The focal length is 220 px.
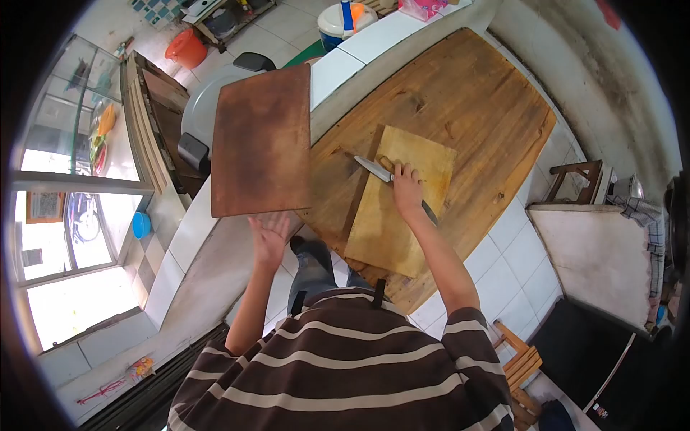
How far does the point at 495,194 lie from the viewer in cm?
62.7

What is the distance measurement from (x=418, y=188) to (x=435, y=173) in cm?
11.1

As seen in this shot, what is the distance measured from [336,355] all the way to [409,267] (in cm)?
39.5

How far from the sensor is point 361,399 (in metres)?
0.192

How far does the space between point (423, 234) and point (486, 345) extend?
26.9cm

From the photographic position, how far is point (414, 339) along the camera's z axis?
32.2cm

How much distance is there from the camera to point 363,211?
24.25 inches

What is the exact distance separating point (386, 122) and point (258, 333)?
2.225ft

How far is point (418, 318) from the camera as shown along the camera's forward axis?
1443 millimetres

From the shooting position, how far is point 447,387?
194mm

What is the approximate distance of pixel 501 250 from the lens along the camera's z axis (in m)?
1.390

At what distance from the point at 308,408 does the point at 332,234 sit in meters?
0.516

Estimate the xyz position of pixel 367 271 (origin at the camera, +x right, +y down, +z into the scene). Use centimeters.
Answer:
(5.4, 14.4, 67.2)

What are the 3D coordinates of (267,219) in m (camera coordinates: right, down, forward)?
(-0.213, -0.012, 0.546)

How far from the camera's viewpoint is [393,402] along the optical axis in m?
0.187

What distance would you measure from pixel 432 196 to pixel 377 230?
0.191 m

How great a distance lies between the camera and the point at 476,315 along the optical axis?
0.303 meters

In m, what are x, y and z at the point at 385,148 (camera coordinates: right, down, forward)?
(0.102, -0.217, 0.602)
